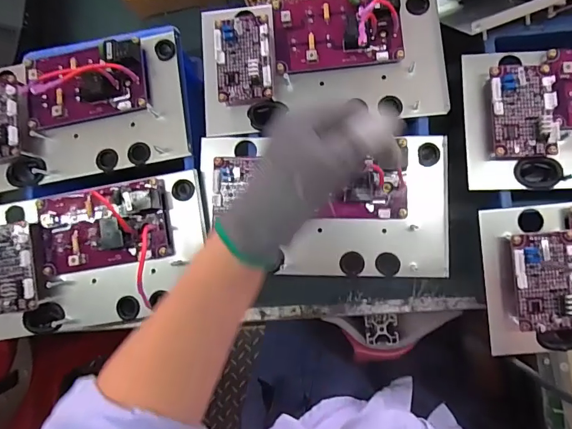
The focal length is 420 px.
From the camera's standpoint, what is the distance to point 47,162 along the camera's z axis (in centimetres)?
50.6

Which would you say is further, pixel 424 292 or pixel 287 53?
pixel 424 292

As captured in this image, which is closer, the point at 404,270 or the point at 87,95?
the point at 404,270

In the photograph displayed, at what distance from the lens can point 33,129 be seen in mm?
490

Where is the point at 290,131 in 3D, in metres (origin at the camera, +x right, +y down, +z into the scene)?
(0.004, -0.054, 0.267)

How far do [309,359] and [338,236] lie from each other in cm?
23.4

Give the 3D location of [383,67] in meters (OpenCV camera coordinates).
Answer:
(0.108, -0.161, 0.441)

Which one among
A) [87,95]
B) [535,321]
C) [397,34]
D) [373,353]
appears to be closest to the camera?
[535,321]

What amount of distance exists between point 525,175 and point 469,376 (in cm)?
55.2

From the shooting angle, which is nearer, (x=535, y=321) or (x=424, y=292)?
(x=535, y=321)

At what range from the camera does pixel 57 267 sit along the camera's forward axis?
0.482m

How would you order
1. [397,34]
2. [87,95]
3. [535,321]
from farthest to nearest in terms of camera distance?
[87,95]
[397,34]
[535,321]

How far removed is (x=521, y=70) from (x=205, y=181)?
35.0 cm

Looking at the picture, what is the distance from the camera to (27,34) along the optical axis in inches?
22.47

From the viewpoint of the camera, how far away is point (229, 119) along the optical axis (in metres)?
0.479

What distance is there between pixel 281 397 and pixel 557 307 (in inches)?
13.51

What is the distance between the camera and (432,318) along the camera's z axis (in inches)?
21.90

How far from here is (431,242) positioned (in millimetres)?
429

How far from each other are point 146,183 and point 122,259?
0.085 metres

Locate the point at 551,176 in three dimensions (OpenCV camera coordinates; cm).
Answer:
(27.5, -4.0, 41.1)

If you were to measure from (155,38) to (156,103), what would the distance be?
7.4 cm

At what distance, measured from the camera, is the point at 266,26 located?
443 millimetres

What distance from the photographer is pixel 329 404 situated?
453 millimetres
